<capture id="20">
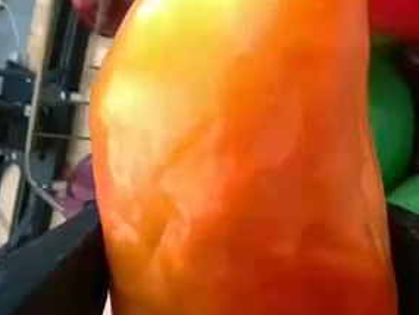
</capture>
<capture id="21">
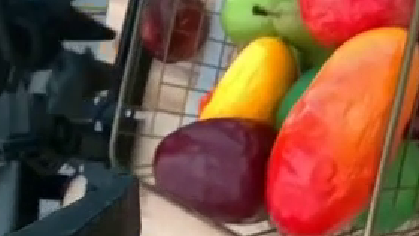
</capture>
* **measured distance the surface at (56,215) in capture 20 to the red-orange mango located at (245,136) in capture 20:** 21.5 inches
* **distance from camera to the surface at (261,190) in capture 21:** 11.1 inches
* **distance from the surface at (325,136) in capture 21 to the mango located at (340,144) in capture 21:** 0.3 inches
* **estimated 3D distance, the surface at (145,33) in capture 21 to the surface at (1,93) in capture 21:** 18.9 inches
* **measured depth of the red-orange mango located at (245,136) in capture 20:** 2.9 inches
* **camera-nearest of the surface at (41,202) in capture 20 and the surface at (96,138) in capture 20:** the surface at (96,138) in capture 20
